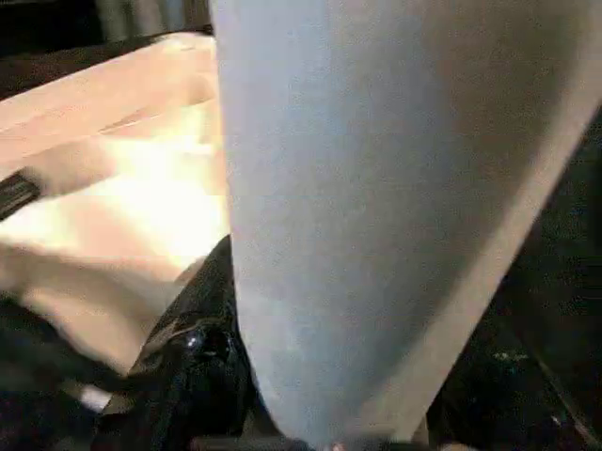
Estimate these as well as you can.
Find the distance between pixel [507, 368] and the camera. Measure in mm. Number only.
65
